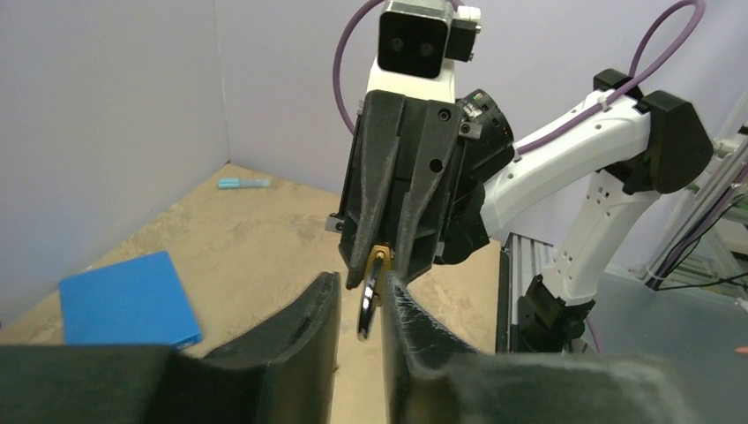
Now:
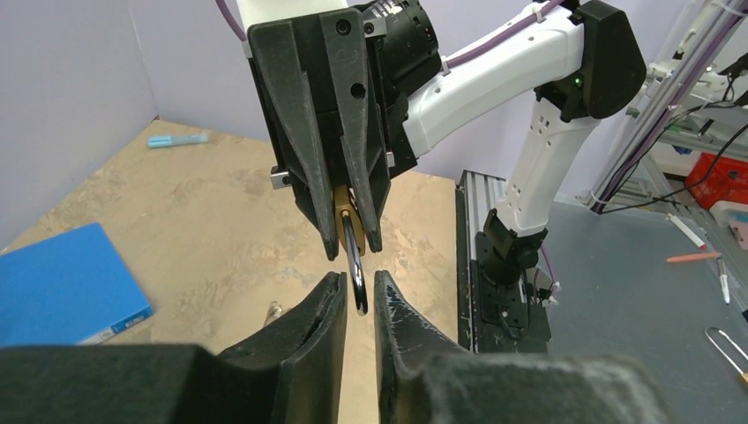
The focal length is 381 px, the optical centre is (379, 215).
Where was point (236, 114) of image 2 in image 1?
[298, 163]
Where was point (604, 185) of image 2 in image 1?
[661, 260]
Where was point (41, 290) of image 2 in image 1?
[112, 306]
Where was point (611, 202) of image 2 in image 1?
[670, 279]
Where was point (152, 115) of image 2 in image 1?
[224, 159]
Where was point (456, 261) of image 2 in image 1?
[496, 323]
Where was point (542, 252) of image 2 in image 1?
[587, 323]
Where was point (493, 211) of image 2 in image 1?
[538, 277]
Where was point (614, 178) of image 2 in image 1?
[672, 254]
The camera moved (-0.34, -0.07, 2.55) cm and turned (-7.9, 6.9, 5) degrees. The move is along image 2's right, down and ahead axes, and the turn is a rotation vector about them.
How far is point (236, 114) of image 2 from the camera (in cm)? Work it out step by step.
Same point in image 1: (298, 163)
Lens distortion: small
Corrected for the turn = (298, 163) rotated by (7.9, -6.9, -5) degrees = (238, 115)
Disparity in x = 238 - 236 = 2 px, too small to triangulate
Depth by eye ≈ 85.8 cm
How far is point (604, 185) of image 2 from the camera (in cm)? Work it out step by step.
Same point in image 1: (661, 260)
Lens distortion: small
Corrected for the turn = (661, 260) rotated by (7.9, -6.9, -5) degrees = (595, 185)
Disparity in x = 595 - 604 = -9 px, too small to triangulate
Depth by eye ≈ 81.9 cm
